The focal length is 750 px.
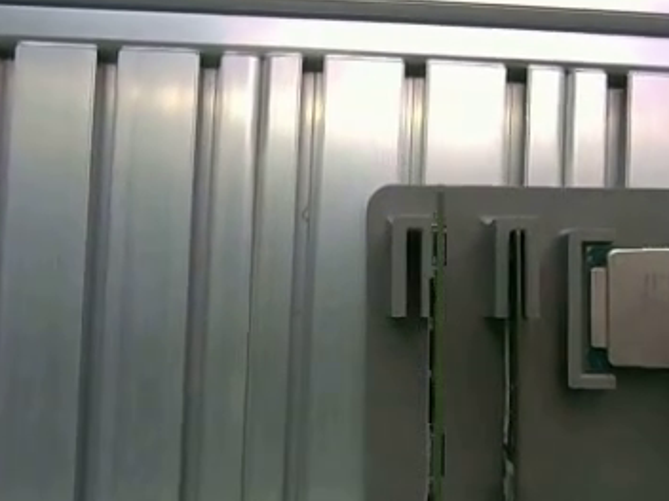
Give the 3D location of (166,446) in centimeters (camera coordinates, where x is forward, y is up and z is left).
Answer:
(28.7, -7.5, 6.3)

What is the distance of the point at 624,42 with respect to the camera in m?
0.289

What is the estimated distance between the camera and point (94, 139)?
0.301 m

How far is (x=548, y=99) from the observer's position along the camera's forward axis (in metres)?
0.290

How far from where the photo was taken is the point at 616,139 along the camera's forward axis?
0.291 m

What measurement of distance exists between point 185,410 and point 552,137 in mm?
177

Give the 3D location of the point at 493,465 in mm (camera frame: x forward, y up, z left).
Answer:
(269, -79, -58)

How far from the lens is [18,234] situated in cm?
29.6

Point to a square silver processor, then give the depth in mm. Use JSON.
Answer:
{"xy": [658, 304], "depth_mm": 258}

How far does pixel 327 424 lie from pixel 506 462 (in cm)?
6.8

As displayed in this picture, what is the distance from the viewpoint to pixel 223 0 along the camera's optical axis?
30.3 cm

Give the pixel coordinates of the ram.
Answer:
(434, 386)

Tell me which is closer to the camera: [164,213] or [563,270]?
[563,270]

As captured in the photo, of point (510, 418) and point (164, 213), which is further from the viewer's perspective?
point (164, 213)

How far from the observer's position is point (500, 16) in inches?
11.63

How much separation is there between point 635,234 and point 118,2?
0.723 ft

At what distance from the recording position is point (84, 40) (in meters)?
0.302

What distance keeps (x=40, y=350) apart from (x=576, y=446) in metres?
0.205

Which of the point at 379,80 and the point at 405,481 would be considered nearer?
the point at 405,481

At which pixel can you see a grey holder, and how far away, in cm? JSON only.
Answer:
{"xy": [631, 481], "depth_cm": 26.6}
